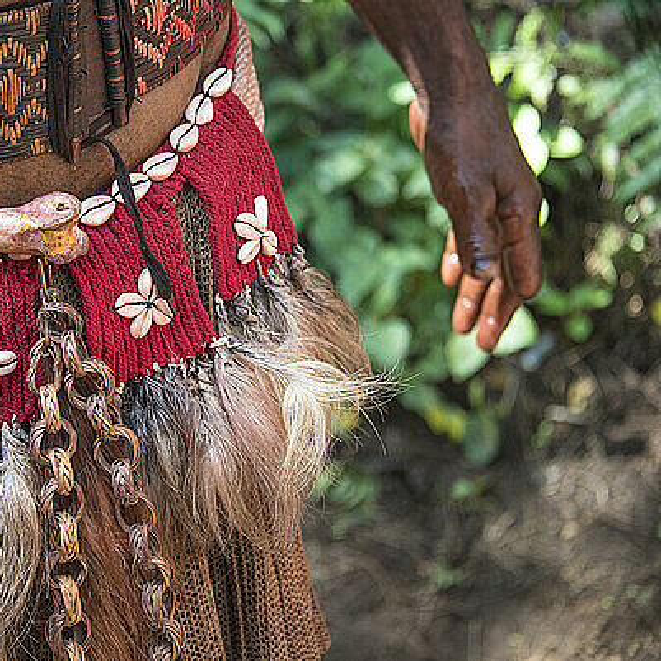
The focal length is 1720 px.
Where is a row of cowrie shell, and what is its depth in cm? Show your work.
Position in the image: (164, 159)
Edges: (91, 226), (233, 73)
Span in the image = √((233 - 91)² + (226 - 73)²) = 209 px
True span ≈ 13.4 cm
Depth = focal length × true span / span in the image = 1720 × 13.4 / 209 = 110.3 cm
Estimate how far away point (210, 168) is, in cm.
111.4
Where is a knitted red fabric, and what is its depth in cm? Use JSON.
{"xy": [94, 274], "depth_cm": 106.0}
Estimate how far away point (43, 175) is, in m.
1.040
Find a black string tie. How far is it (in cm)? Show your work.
Position in the image: (137, 220)
Edges: (103, 137), (172, 305)
Span in the image = √((172 - 103)² + (305 - 137)²) = 182 px
True span ≈ 11.3 cm
Depth = focal length × true span / span in the image = 1720 × 11.3 / 182 = 106.8 cm
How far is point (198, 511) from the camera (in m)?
1.114
